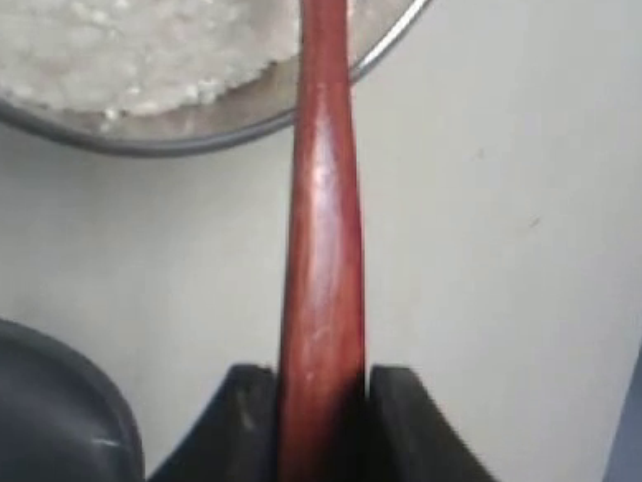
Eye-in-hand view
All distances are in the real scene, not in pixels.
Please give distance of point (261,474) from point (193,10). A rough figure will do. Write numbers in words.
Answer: eight centimetres
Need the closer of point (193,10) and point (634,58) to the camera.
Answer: point (193,10)
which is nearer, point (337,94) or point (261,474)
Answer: point (261,474)
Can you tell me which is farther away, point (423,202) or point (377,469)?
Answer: point (423,202)
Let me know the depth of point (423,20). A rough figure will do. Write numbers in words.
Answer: twenty-seven centimetres
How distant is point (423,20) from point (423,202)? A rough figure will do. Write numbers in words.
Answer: eight centimetres
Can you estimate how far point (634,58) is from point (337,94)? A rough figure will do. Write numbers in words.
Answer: thirty-two centimetres
